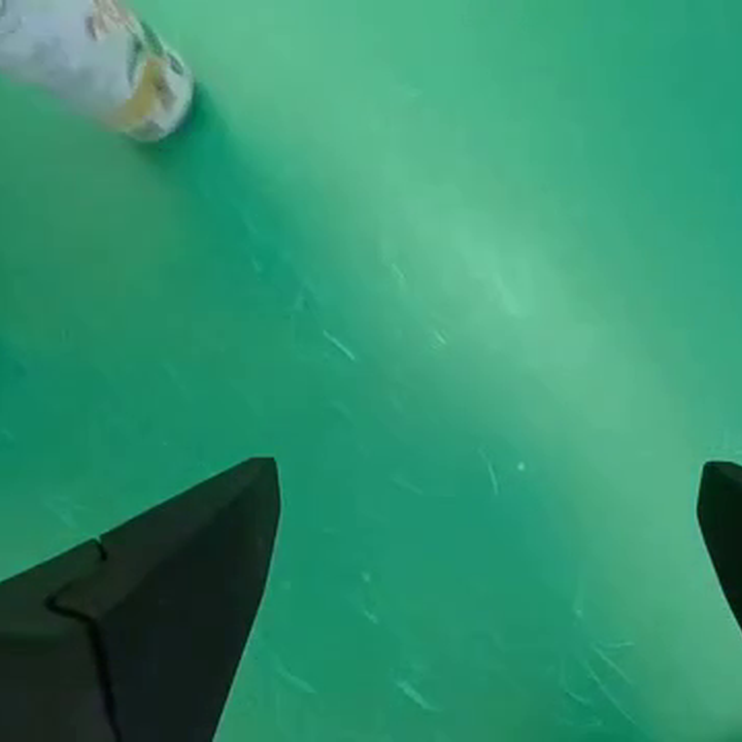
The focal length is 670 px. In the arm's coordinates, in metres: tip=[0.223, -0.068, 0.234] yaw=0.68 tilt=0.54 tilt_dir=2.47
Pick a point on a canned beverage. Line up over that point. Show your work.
Canned beverage: at (77, 48)
Where the gripper would land: (513, 485)
Gap right in the picture ≈ -0.182 m
Gap up in the picture ≈ 0.186 m
Picture right, in the arm's axes = (cos(yaw), sin(yaw)) = (cos(0.68), sin(0.68)) = (0.778, 0.629)
Picture up, in the arm's axes = (-sin(yaw), cos(yaw)) = (-0.629, 0.778)
Move = gap right × picture right + gap up × picture up = -0.182 × (0.778, 0.629) + 0.186 × (-0.629, 0.778) = (-0.259, 0.030) m
New position = tip + move = (0.223, -0.068) + (-0.259, 0.030) = (-0.036, -0.038) m
Distance to move = √((-0.259)² + 0.030²) = 0.261 m
Lined up before moving (within 0.02 m)? 0.261 ≥ 0.02, so no
